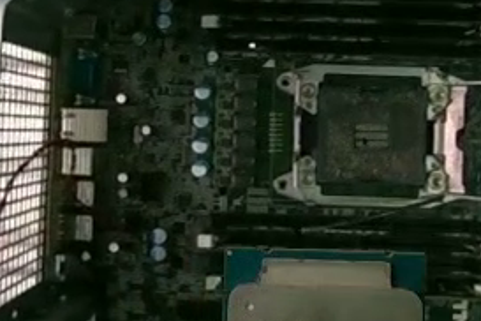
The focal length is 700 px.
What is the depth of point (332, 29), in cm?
38.1
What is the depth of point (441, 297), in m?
0.374
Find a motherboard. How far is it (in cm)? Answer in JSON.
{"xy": [434, 115], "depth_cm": 37.6}
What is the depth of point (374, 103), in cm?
37.8
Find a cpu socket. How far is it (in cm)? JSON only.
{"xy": [376, 133], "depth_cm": 37.8}
